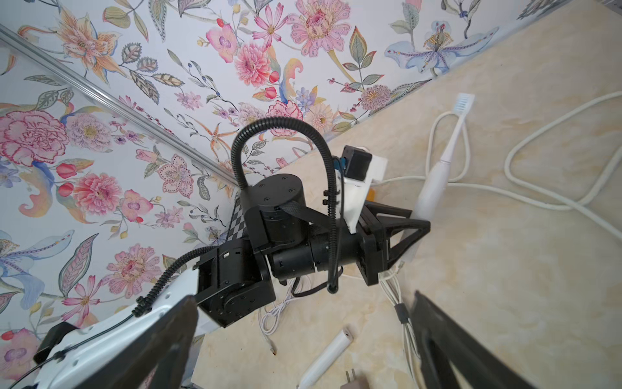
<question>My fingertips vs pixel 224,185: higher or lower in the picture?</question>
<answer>lower</answer>
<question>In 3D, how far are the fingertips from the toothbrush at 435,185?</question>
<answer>243mm</answer>
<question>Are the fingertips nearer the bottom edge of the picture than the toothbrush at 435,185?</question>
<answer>yes</answer>
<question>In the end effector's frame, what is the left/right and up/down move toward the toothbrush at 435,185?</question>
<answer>right 161mm, down 31mm</answer>
